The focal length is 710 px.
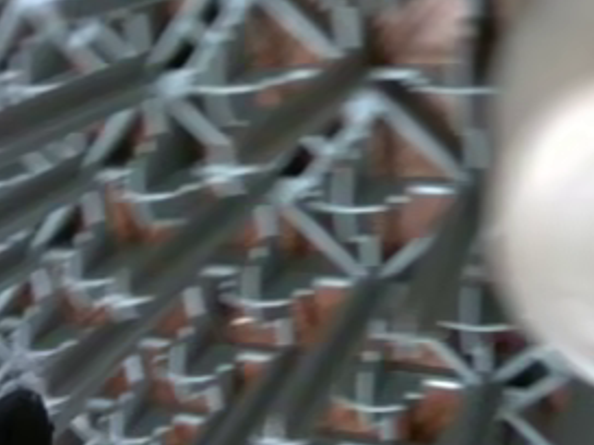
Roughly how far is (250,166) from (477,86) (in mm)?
85

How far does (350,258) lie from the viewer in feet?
0.80

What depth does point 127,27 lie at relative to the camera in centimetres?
24.1

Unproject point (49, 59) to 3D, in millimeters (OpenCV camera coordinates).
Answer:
(-85, -57, 254)

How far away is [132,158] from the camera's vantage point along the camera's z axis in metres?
0.27

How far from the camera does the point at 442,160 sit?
21.4 cm

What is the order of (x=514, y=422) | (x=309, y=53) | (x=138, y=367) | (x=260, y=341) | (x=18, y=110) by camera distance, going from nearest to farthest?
1. (x=18, y=110)
2. (x=309, y=53)
3. (x=514, y=422)
4. (x=260, y=341)
5. (x=138, y=367)

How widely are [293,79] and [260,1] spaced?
0.03 m

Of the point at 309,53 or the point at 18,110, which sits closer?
the point at 18,110

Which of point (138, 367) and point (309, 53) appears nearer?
point (309, 53)

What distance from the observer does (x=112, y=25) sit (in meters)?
0.24

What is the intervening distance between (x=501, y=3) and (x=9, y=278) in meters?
0.21

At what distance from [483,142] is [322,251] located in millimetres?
75

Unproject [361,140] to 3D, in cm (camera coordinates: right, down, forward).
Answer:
(2.1, -2.6, 22.2)

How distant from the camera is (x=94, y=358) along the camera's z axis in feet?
0.75

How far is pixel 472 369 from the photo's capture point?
244 mm

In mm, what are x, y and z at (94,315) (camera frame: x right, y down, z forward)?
(-87, 40, 325)

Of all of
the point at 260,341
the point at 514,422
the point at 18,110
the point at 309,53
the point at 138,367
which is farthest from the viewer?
the point at 138,367

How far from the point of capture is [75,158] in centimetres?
27.1

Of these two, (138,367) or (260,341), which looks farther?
(138,367)

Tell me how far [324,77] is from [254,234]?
8.5 cm

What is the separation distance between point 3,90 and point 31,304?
0.10 metres

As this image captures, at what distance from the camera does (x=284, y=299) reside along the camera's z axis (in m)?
0.26
